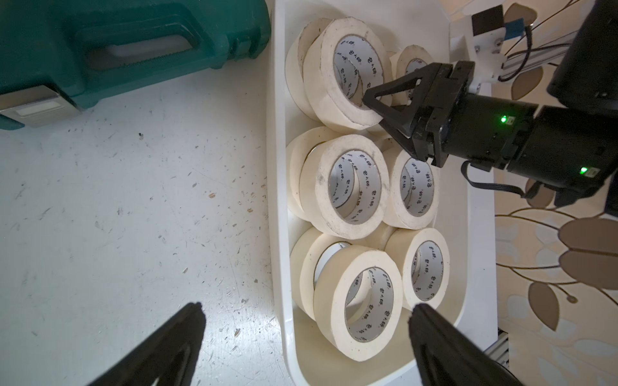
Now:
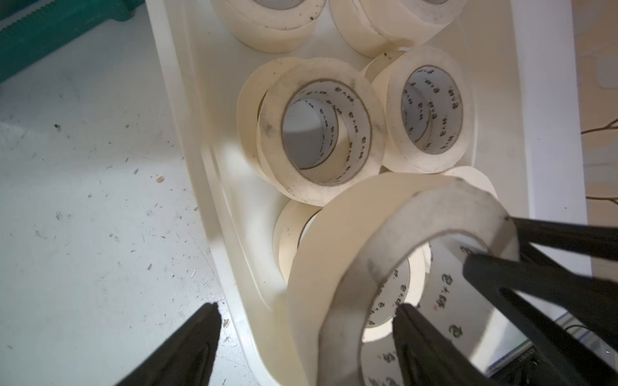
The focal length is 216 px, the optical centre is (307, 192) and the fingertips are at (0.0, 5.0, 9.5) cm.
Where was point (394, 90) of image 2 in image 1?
[397, 166]
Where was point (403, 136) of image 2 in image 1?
[399, 200]
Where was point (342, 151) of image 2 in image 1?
[355, 197]
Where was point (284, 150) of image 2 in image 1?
[328, 195]
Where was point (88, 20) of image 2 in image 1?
[200, 67]
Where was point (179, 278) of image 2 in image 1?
[207, 284]
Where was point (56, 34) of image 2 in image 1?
[177, 72]
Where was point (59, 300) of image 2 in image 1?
[97, 291]
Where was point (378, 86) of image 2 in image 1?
[386, 159]
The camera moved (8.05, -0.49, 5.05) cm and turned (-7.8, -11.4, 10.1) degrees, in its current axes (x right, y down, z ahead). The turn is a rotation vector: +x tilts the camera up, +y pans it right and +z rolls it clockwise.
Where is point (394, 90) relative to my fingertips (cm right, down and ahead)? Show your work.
Same point in image 1: (397, 166)
Lens distortion: small
With the camera's turn undone = (397, 166) rotated by (7.8, 11.4, -10.1) degrees = (447, 109)
Disparity in x = 447 - 394 = 53 px
Pixels from centre = 447 - 307 = 140 px
Depth = (focal length × move right - pixels from centre × move ahead) / disparity = (216 × 8.05 - 140 × 5.05) / 53 = (1738.8 - 707) / 53 = 1031.8 / 53 = 19.5 cm
Right of the camera ≈ 7.8 cm
Down from the camera ≈ -8.6 cm
From the fingertips = (right, down, depth) - fingertips = (7.8, -8.6, 19.5) - (0.0, 5.0, 9.5) = (7.8, -13.6, 10.0) cm
If I closed now, would that point be between the fingertips? no
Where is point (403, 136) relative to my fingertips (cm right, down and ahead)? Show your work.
Same point in image 1: (399, 200)
Lens distortion: small
With the camera's turn undone = (399, 200) rotated by (7.8, 11.4, -10.1) degrees = (454, 147)
Disparity in x = 454 - 403 = 51 px
Pixels from centre = 454 - 307 = 147 px
Depth = (focal length × move right - pixels from centre × move ahead) / disparity = (216 × 8.05 - 147 × 5.05) / 51 = (1738.8 - 742.35) / 51 = 996.45 / 51 = 19.5 cm
Right of the camera ≈ 8.7 cm
Down from the camera ≈ -4.7 cm
From the fingertips = (right, down, depth) - fingertips = (8.7, -4.7, 19.5) - (0.0, 5.0, 9.5) = (8.7, -9.7, 10.0) cm
If I closed now, would that point be between the fingertips? no
